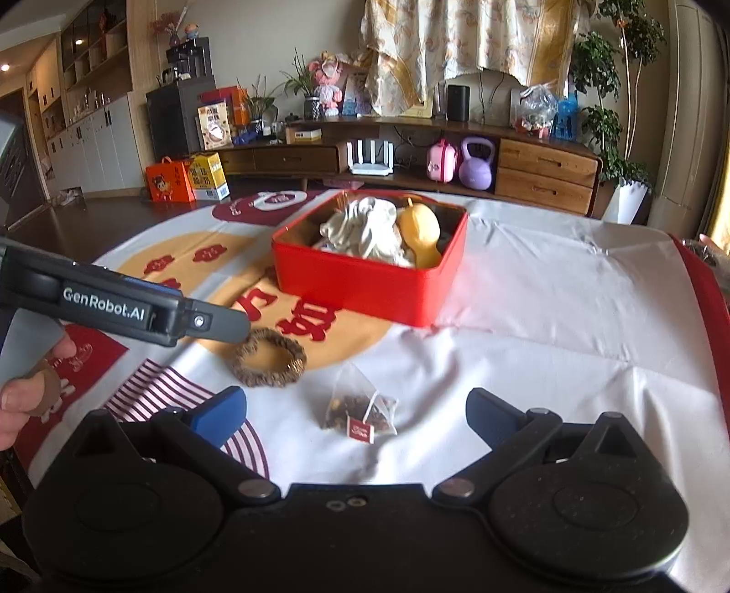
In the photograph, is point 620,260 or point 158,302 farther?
point 620,260

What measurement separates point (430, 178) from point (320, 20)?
49.54 inches

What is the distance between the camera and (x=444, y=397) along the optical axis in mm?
261

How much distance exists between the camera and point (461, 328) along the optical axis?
319mm

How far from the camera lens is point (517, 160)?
1.384 m

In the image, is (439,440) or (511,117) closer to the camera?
(439,440)

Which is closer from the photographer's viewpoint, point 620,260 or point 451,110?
point 620,260

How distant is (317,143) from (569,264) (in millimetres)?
1689

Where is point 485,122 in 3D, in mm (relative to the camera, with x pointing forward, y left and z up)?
(1619, -722, 1070)

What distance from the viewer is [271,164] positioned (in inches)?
75.90

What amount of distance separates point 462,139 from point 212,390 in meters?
1.708

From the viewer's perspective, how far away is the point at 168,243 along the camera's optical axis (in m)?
0.522

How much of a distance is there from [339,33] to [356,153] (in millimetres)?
814

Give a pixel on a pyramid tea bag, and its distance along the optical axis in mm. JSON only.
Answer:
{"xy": [361, 408], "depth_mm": 242}

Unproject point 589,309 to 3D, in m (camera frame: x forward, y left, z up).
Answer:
(0.338, -0.275, 0.002)

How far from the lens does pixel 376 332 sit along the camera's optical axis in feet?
1.065

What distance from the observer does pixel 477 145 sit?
1493 millimetres

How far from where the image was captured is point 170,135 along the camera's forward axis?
202.8cm
